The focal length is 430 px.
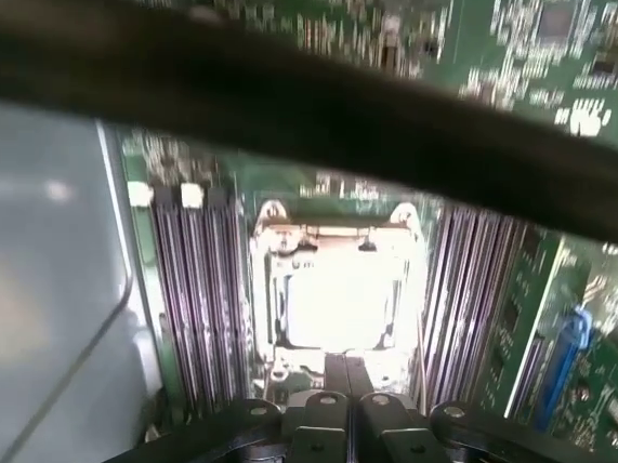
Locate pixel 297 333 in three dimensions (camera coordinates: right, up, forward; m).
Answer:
(-0.006, -0.048, 0.202)

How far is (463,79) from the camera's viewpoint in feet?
0.512

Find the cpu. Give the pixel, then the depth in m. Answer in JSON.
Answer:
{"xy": [339, 295], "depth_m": 0.191}

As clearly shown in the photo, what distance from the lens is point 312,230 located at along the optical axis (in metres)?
0.182

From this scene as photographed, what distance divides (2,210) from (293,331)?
12.6 centimetres

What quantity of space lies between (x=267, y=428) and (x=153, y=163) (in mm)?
118

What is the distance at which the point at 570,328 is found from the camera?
0.643 feet

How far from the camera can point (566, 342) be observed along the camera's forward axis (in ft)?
0.657

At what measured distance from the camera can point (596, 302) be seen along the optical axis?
0.646ft

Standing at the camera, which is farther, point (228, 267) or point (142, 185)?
point (228, 267)

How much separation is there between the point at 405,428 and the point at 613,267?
14.9 cm

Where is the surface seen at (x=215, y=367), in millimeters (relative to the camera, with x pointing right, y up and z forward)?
(-48, -71, 221)

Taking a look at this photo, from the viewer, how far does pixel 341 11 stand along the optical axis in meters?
0.148

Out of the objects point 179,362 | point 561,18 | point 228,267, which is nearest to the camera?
point 561,18

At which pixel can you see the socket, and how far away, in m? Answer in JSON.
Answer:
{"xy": [271, 256], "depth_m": 0.187}

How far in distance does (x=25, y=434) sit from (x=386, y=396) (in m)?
0.108

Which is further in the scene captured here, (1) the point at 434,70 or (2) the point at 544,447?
(1) the point at 434,70

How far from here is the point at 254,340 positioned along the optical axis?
213mm

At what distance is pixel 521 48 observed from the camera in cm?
15.1
